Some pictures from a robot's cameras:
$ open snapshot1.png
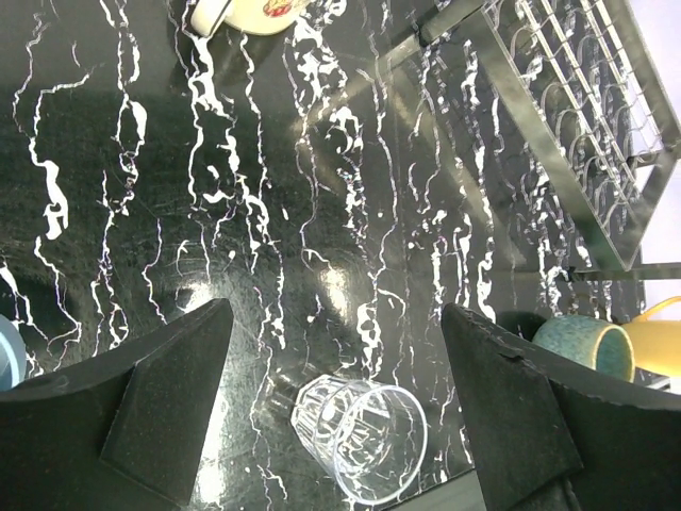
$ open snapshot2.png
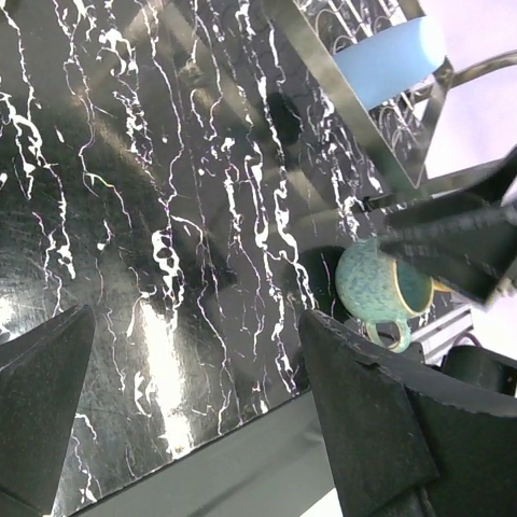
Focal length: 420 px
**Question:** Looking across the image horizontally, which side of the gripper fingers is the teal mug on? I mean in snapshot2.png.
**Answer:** right

